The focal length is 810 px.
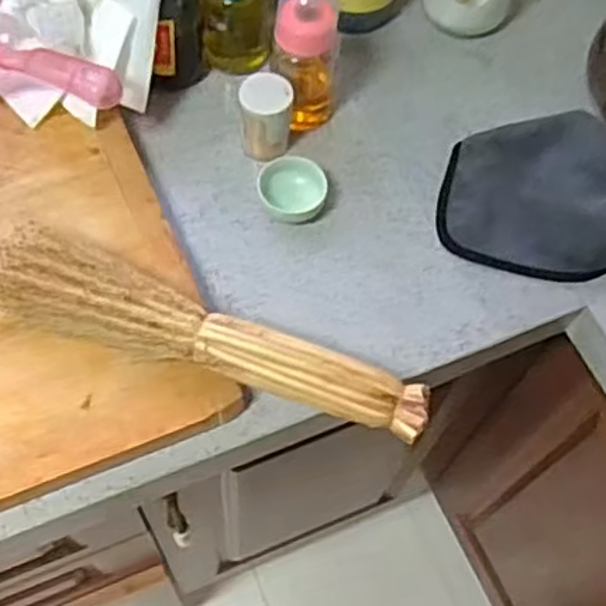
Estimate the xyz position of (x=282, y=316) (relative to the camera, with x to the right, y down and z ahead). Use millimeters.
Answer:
(-18, 11, 687)

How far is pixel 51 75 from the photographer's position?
2.227ft

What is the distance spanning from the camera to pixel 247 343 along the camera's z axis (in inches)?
23.65

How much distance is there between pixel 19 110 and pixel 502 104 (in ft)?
1.508

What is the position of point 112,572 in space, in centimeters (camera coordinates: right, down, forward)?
(-21.7, 30.7, 90.7)

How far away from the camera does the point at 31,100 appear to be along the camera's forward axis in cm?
74.0

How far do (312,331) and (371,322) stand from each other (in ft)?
0.168

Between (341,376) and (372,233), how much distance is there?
187 millimetres

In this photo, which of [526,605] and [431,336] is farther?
[526,605]

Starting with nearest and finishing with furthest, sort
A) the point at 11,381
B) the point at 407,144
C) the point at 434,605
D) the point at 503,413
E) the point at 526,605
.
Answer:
the point at 11,381 → the point at 407,144 → the point at 503,413 → the point at 526,605 → the point at 434,605

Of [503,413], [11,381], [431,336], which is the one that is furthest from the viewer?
[503,413]

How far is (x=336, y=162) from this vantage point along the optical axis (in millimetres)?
764

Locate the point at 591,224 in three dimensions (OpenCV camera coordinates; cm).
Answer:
(24.6, -6.7, 71.0)

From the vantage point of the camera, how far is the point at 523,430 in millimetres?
1000

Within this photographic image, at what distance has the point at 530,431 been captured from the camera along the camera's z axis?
0.982m

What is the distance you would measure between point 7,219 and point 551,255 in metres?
0.464

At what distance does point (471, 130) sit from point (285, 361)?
13.12 inches

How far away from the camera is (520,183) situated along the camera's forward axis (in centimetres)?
73.8

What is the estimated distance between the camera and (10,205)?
68.5 centimetres

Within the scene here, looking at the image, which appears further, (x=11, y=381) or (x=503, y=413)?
(x=503, y=413)

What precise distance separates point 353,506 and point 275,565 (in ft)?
0.672

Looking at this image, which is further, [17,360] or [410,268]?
[410,268]

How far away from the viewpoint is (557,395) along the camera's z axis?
86.7 centimetres
